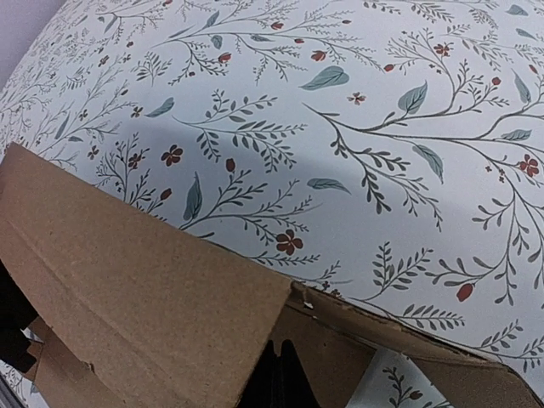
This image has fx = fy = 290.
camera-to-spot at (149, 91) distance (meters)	0.227
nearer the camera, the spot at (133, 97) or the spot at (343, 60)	spot at (343, 60)
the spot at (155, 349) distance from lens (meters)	0.068
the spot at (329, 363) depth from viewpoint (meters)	0.130
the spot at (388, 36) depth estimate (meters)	0.188
